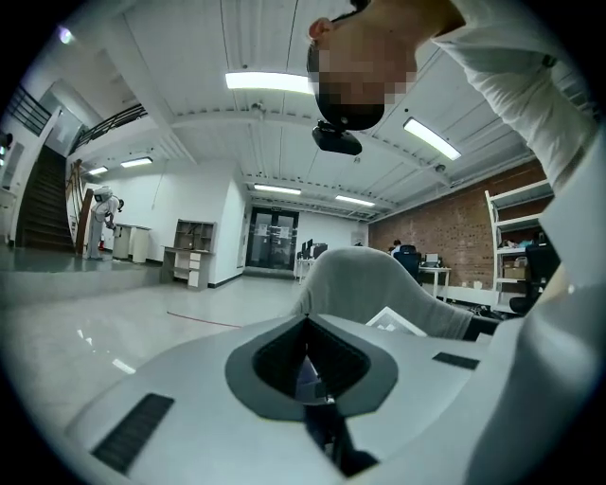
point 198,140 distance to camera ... 208.5 centimeters
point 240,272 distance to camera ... 418.5 centimeters
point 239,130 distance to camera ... 200.1 centimeters
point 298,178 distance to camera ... 361.4 centimeters
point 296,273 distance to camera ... 440.6 centimeters
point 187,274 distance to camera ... 220.5 centimeters
